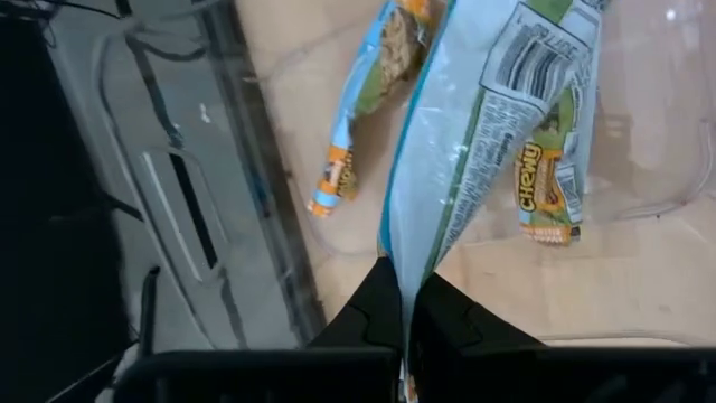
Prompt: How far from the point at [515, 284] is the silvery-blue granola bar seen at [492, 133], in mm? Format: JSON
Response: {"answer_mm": 158}

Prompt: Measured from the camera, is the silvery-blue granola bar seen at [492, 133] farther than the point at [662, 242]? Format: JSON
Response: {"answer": false}

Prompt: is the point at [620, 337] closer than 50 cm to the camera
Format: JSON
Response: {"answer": true}

